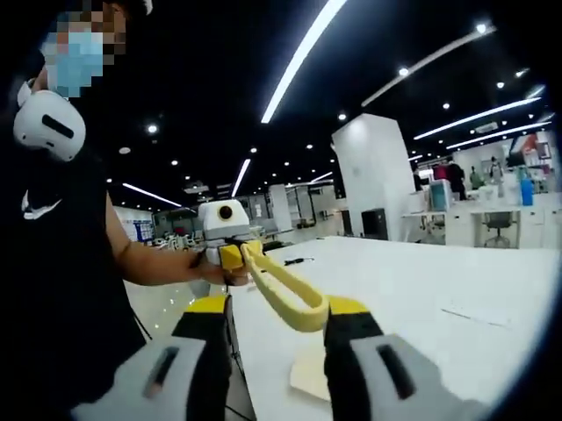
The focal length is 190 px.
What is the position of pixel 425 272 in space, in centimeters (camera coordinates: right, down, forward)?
(66.5, 25.7, 60.0)

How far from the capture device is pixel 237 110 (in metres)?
2.454

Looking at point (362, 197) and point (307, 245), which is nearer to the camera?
point (307, 245)

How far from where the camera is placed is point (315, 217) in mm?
5349

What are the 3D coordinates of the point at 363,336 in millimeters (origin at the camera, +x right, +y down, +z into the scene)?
(38, 53, 61)

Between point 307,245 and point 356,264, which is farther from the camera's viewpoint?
point 307,245

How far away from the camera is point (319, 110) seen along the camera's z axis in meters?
2.736

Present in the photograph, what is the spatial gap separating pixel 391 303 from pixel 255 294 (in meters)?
0.626

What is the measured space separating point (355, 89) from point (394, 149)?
132.7 centimetres

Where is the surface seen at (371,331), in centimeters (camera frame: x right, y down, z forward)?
(4.3, 5.3, 6.3)

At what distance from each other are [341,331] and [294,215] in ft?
17.968

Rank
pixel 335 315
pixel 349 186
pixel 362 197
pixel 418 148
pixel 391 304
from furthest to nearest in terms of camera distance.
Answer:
pixel 418 148, pixel 349 186, pixel 362 197, pixel 391 304, pixel 335 315

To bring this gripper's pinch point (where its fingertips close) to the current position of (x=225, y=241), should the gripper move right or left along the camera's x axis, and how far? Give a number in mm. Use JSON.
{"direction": "left", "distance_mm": 94}

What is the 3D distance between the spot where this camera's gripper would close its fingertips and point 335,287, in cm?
73.9

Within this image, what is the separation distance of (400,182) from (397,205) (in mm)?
445

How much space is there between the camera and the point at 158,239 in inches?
203.89

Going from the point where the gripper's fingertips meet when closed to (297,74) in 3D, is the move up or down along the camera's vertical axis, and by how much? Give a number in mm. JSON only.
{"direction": "up", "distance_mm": 1846}

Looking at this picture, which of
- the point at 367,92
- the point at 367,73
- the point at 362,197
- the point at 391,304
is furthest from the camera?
the point at 362,197

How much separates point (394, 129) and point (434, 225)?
2038mm

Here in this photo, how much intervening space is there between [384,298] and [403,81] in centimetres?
311.1

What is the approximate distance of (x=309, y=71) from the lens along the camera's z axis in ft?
5.848

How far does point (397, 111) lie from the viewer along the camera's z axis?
269.1 cm

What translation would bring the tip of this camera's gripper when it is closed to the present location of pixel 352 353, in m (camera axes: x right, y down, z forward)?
(0.018, -0.001, -0.075)

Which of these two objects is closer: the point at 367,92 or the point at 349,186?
the point at 367,92

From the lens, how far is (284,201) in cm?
541.9

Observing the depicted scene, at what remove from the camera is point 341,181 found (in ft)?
12.368

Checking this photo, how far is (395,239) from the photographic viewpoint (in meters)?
2.549
